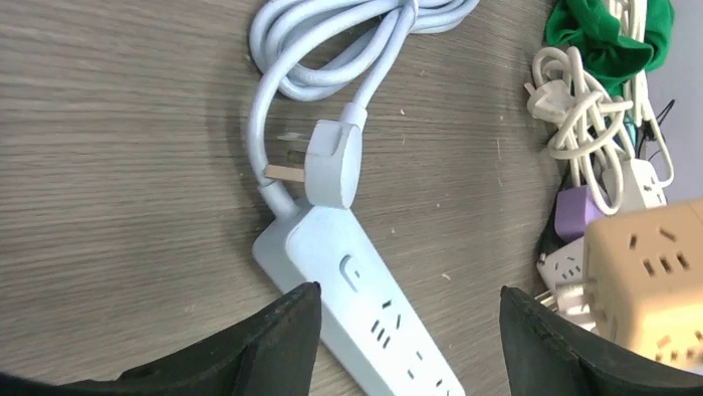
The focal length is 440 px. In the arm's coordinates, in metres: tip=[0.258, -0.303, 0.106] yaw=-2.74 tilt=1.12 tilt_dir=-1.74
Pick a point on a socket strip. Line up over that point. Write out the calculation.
Socket strip: at (311, 248)
Where the gripper would land: (270, 278)
Offset right in the image: about 0.002 m
Offset up in the image: about 0.015 m
Image right, in the arm's axes = (cos(yaw), sin(yaw)) = (cos(-2.74), sin(-2.74)) = (-0.920, -0.391)
Image up, in the arm's axes = (-sin(yaw), cos(yaw)) = (0.391, -0.920)
Move = offset right * image right + offset up * image up = 0.002 * (-0.920, -0.391) + 0.015 * (0.391, -0.920) = (0.004, -0.015) m
New position = tip + move = (0.258, -0.303) + (0.004, -0.015) = (0.262, -0.318) m
Distance to move = sqrt(0.004^2 + (-0.015)^2) = 0.016 m
Lined up before the move (within 0.02 m)? 0.016 < 0.02, so yes
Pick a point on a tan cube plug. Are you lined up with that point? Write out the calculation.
Tan cube plug: at (687, 291)
Where the gripper would land: (270, 278)
Offset right in the image: about 0.076 m
Offset up in the image: about 0.000 m
Image right, in the arm's axes = (cos(yaw), sin(yaw)) = (cos(-2.74), sin(-2.74)) = (-0.920, -0.391)
Image up, in the arm's axes = (-sin(yaw), cos(yaw)) = (0.391, -0.920)
Move = offset right * image right + offset up * image up = 0.076 * (-0.920, -0.391) + 0.000 * (0.391, -0.920) = (-0.070, -0.030) m
New position = tip + move = (0.258, -0.303) + (-0.070, -0.030) = (0.188, -0.333) m
Distance to move = sqrt((-0.070)^2 + (-0.030)^2) = 0.076 m
Lined up (within 0.02 m)? 0.076 >= 0.02, so no
